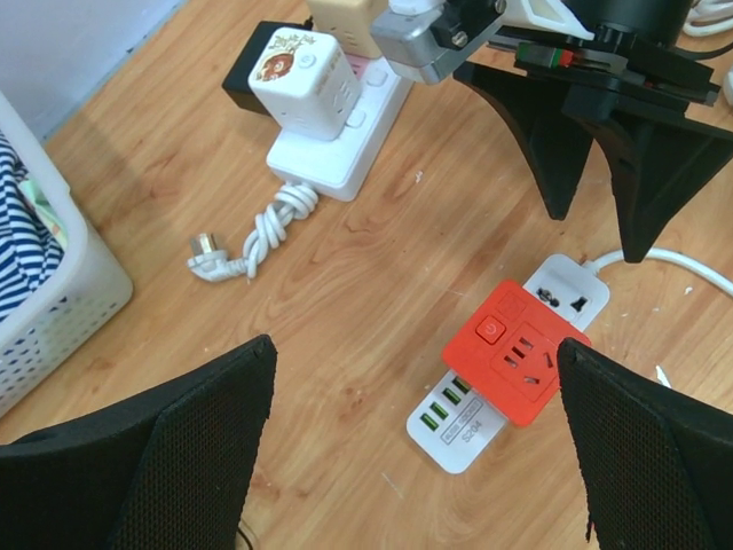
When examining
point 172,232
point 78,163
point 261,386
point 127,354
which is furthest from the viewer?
point 78,163

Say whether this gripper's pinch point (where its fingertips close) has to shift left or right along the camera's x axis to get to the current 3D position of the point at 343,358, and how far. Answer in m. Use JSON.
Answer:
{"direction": "left", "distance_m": 0.031}

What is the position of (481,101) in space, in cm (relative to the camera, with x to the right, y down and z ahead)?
(9.8, -14.8, 41.4)

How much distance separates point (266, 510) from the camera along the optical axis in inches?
14.13

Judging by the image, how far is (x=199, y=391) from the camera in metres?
0.10

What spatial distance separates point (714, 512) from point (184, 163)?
1.613 feet

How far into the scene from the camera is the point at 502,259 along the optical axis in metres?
0.37

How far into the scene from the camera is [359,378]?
1.211 feet

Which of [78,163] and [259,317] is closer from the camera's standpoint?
[259,317]

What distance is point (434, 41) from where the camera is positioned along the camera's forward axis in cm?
17.9

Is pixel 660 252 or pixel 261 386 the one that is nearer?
pixel 261 386

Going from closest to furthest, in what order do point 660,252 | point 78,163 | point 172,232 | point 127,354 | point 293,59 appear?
point 660,252 < point 293,59 < point 127,354 < point 172,232 < point 78,163

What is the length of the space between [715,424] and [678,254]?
298 millimetres

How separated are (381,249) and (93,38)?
0.40 metres

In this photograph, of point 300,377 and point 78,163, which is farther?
point 78,163

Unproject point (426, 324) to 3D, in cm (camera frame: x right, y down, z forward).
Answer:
(4.5, 3.7, 36.7)

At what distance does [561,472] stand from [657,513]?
258mm

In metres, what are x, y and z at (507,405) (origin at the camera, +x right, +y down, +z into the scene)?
(0.072, 0.067, 0.247)

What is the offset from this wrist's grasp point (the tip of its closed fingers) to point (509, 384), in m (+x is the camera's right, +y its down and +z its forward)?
(0.060, 0.037, 0.101)

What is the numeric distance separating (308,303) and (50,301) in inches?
6.70

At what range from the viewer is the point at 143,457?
82 mm

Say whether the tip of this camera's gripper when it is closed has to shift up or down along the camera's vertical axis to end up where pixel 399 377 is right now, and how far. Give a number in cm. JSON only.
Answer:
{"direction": "down", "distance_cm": 5.5}

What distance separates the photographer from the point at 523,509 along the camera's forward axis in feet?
1.02

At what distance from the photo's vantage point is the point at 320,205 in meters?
0.43

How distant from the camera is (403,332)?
370 mm

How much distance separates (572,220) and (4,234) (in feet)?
1.49

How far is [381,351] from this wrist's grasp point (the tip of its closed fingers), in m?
0.23
